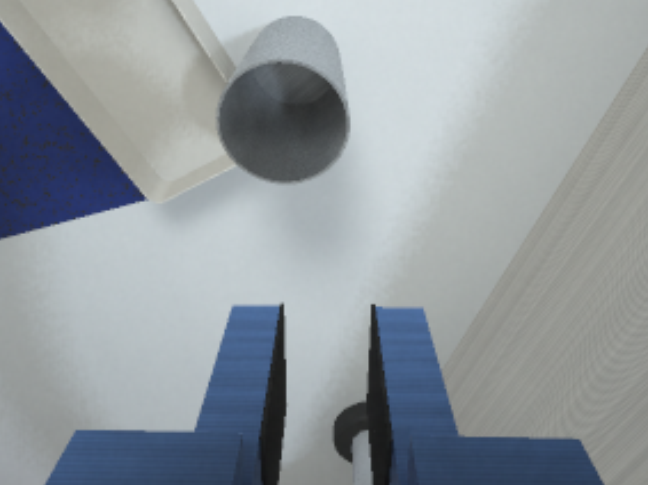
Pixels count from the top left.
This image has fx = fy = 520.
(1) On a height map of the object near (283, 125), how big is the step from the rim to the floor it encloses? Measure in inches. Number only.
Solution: 4
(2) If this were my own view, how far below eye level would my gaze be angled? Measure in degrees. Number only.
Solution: 55
